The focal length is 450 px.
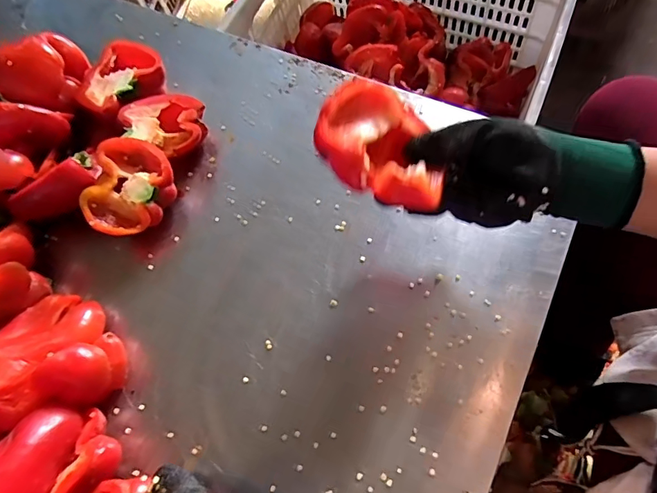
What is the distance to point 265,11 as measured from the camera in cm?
84.5

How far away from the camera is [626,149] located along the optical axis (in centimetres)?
31.6

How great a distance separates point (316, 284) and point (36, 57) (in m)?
0.392

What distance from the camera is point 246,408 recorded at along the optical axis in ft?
1.356

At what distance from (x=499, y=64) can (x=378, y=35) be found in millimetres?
233

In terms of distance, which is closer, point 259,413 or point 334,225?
point 259,413

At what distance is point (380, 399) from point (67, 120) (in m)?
0.452

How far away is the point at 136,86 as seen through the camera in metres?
0.523

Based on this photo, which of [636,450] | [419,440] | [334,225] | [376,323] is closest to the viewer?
[636,450]

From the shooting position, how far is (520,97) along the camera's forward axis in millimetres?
820

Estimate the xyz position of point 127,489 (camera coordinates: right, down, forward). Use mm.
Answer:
(-160, 195, 375)

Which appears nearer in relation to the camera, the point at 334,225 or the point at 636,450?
the point at 636,450

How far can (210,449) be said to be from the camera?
406mm

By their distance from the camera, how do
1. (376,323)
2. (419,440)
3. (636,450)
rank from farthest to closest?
(376,323) → (419,440) → (636,450)

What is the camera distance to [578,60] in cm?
94.3

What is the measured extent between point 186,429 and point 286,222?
0.216 metres

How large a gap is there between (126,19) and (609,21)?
35.10 inches

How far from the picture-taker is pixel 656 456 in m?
0.295

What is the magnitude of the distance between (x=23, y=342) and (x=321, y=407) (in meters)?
0.265

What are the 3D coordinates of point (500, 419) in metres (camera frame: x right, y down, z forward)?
(0.149, 0.150, 0.373)

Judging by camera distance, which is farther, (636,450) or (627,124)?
(627,124)

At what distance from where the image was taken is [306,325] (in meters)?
0.433

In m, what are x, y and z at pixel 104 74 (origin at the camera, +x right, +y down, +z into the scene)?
(-0.259, -0.201, 0.549)
